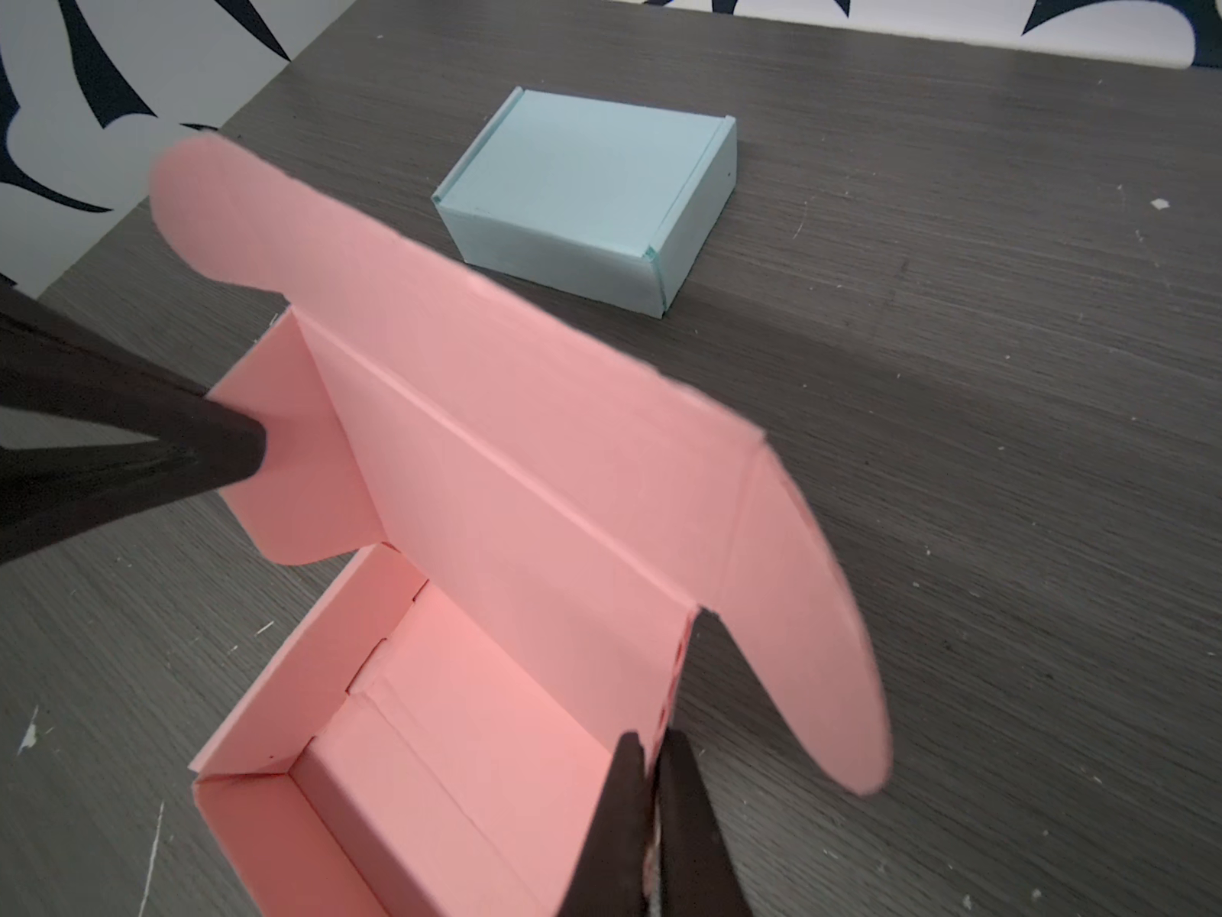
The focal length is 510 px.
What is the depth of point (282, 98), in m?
0.48
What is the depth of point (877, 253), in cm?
28.3
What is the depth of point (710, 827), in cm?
6.9
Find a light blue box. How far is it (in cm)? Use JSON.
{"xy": [582, 199], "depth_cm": 28.2}
